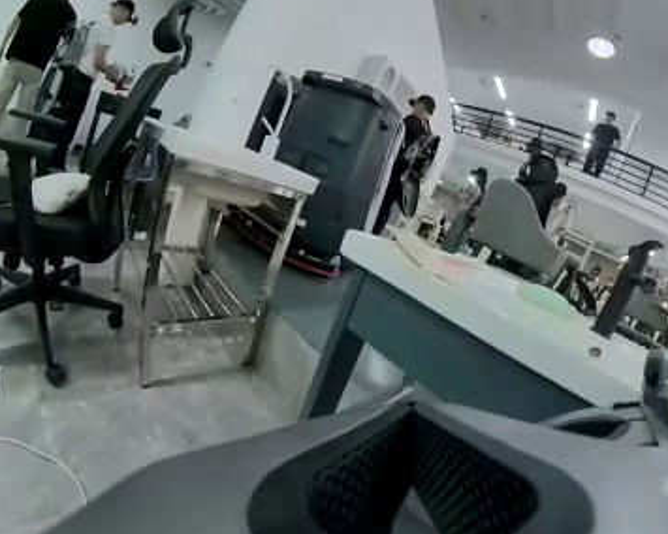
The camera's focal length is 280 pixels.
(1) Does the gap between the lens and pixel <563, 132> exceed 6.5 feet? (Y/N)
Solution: Y
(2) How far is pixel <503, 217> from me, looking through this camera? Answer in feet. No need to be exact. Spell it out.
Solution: three feet
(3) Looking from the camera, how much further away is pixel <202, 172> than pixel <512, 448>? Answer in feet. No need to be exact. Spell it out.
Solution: two feet
